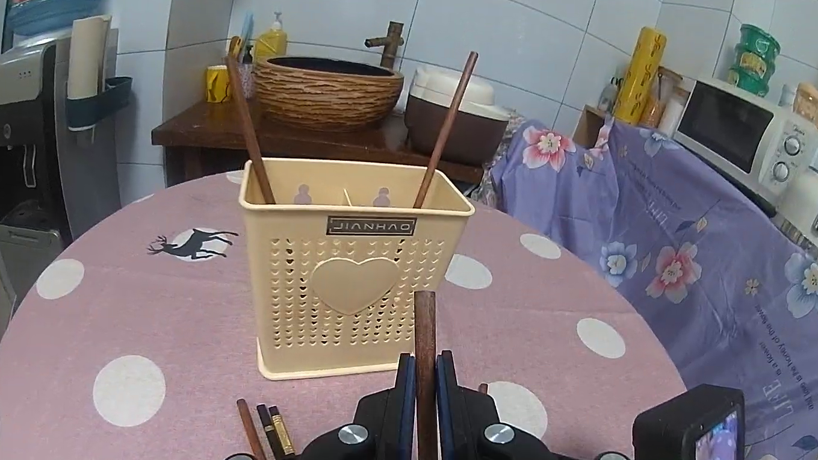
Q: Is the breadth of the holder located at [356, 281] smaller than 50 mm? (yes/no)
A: no
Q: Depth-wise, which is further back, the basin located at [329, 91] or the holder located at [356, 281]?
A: basin
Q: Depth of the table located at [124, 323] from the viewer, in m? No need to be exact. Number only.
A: 0.26
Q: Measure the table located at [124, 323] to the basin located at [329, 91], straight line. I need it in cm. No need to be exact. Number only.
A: 62
